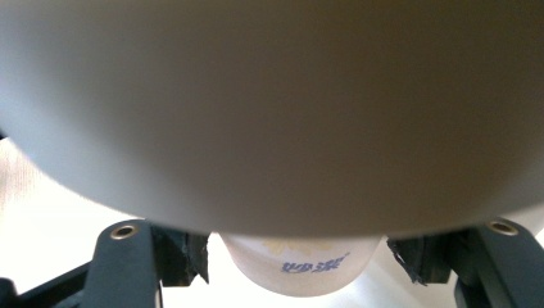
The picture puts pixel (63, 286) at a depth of 6 centimetres.
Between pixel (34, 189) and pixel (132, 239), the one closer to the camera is pixel (132, 239).
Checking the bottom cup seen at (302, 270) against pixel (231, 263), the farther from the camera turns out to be pixel (231, 263).
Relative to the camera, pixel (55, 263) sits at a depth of 21 centimetres.
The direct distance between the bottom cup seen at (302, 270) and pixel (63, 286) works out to 5 centimetres.
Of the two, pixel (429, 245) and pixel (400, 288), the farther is pixel (400, 288).
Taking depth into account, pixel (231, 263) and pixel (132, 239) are 15 centimetres apart.
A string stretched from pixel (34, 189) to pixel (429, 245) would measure 35 centimetres.
